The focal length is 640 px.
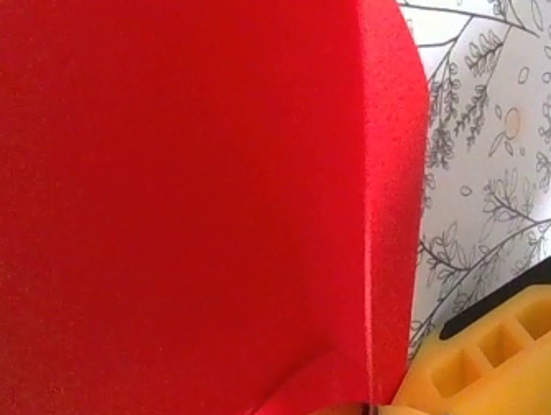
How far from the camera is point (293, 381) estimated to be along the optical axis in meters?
0.12

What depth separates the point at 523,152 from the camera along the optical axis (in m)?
0.18

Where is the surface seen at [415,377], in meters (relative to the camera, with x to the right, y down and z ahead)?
(0.031, 0.038, 0.142)

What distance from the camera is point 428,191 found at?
0.470 ft

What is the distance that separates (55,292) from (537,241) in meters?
0.15

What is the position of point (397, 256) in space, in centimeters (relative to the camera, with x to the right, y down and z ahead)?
(2.5, 1.0, 13.2)

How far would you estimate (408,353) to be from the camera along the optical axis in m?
0.15

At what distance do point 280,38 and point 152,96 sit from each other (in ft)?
0.07

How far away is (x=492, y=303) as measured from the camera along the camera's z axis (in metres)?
0.15

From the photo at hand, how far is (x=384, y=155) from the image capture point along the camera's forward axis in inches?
4.82

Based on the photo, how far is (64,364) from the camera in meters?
0.09

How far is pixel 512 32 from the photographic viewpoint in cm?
16.0

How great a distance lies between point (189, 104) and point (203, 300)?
1.16 inches

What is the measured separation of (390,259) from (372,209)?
0.01 m

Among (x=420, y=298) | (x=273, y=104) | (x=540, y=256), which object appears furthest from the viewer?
(x=540, y=256)

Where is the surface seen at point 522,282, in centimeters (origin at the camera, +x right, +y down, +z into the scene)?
(6.0, 1.8, 14.9)

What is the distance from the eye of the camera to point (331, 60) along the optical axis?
104mm

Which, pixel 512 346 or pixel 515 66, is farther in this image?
pixel 515 66

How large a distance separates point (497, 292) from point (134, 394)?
3.69 inches

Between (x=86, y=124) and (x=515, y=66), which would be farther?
(x=515, y=66)

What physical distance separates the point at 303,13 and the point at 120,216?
41mm

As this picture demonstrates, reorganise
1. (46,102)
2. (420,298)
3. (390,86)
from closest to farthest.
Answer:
(46,102)
(390,86)
(420,298)

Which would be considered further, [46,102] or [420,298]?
[420,298]
